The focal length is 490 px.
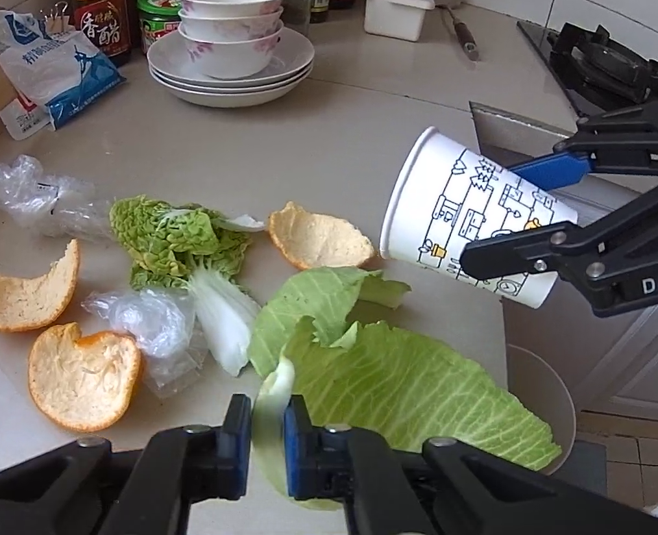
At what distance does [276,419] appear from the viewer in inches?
5.22

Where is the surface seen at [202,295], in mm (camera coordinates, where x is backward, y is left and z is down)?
(-296, 79, 17)

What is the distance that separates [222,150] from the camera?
425 mm

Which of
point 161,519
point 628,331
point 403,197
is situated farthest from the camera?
point 628,331

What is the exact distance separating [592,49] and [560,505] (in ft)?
2.96

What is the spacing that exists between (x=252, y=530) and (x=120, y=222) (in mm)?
215

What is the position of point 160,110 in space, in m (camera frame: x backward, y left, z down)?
(-0.465, 0.171, -0.166)

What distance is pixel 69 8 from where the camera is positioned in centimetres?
48.3

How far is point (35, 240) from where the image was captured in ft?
1.06

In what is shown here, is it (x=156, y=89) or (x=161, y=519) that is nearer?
(x=161, y=519)

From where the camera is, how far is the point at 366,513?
0.226 ft

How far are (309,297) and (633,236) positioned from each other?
0.17m

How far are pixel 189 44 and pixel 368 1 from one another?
1.095ft

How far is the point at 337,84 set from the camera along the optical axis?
0.54 metres

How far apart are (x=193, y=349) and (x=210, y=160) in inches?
8.18

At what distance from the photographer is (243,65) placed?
0.45m

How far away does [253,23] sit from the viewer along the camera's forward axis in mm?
420

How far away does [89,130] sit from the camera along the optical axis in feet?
1.42

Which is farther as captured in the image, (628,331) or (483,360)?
(628,331)

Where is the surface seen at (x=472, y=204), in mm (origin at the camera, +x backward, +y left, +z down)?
(-203, -62, -27)

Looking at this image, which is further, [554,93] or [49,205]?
[554,93]

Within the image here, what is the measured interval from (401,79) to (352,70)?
6.2cm

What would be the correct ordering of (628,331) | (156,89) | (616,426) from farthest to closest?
(616,426), (628,331), (156,89)
